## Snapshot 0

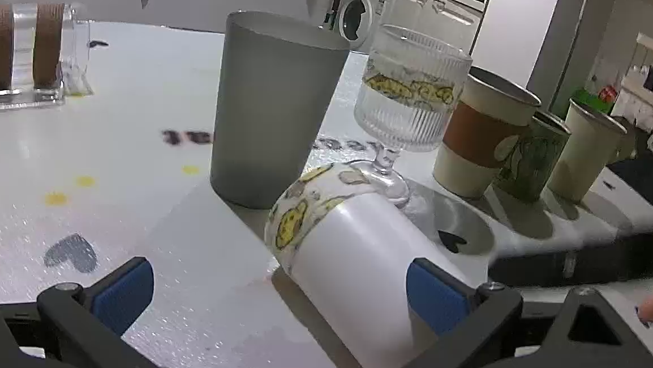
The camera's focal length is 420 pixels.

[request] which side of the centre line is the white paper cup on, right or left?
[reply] Right.
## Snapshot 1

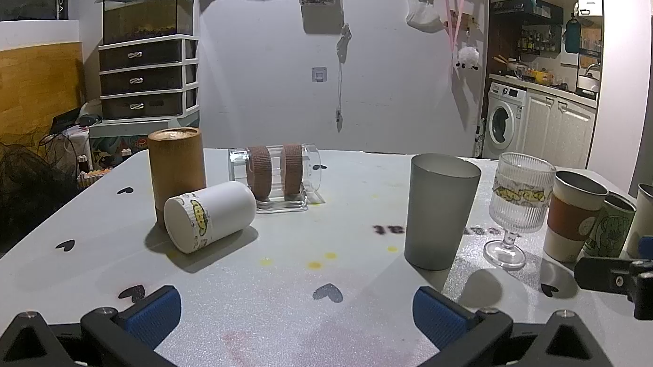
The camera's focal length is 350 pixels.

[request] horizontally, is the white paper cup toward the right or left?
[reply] Left.
